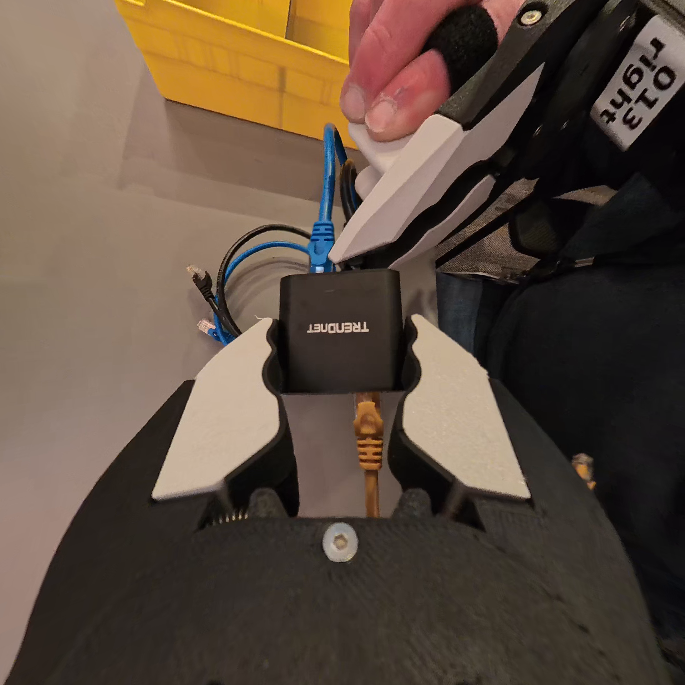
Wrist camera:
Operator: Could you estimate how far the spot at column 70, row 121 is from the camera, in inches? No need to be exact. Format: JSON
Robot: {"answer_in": 12}
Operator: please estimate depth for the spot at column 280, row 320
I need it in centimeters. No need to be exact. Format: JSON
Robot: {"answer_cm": 12}
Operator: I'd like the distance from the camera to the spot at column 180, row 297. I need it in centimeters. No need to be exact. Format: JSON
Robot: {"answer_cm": 29}
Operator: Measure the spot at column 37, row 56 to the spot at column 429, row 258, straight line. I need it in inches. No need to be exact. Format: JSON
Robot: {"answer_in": 19}
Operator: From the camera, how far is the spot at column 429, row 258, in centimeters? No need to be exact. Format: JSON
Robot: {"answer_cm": 37}
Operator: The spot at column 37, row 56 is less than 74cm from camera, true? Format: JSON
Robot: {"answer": true}
